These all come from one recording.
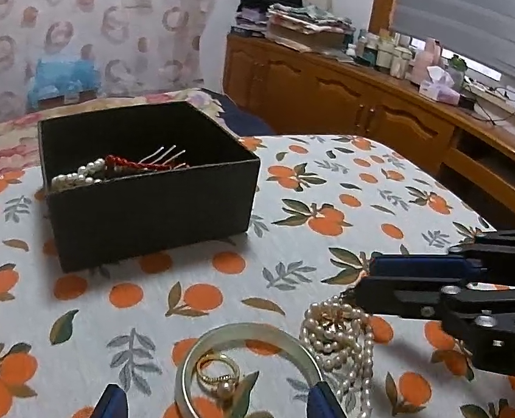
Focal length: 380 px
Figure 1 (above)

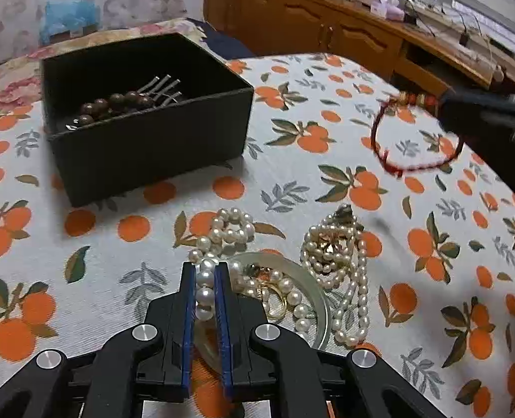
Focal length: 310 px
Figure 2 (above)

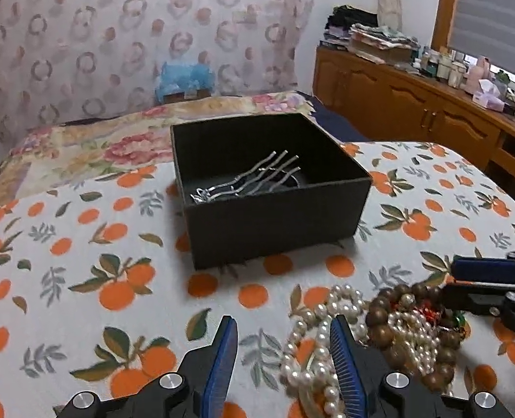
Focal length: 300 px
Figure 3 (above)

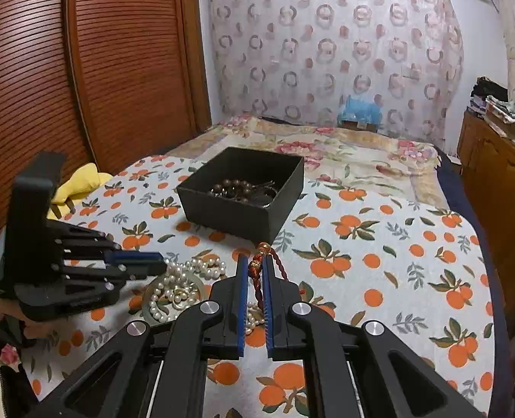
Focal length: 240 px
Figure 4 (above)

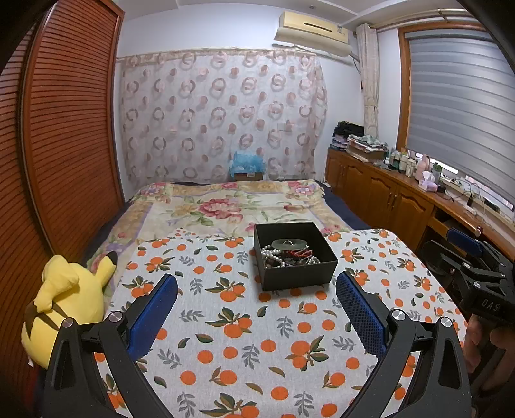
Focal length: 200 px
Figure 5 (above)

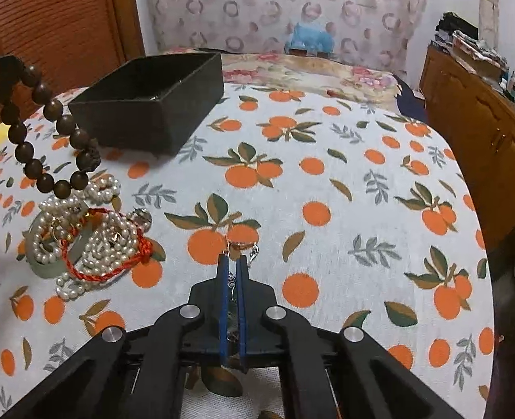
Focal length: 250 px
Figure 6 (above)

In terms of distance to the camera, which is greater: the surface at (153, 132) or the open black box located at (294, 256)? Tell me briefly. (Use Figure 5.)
I think the surface at (153, 132).
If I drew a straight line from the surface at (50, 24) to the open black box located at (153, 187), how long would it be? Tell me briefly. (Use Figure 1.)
roughly 1.97 m
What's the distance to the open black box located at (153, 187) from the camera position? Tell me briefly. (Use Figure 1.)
0.20 m or so.
